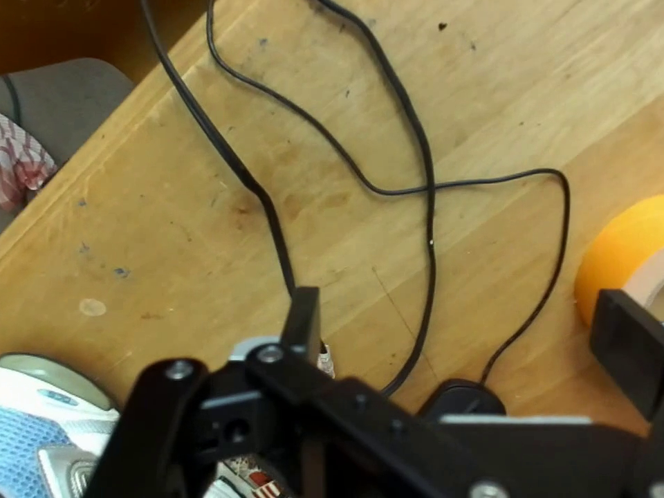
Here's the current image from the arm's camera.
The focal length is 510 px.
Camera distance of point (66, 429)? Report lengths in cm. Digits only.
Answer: 33.6
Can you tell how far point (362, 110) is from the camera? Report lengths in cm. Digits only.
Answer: 28.6
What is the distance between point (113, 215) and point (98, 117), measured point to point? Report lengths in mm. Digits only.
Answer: 873
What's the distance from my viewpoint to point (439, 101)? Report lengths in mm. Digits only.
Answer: 282
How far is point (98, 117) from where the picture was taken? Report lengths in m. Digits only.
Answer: 1.081
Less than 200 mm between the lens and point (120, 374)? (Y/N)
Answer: N
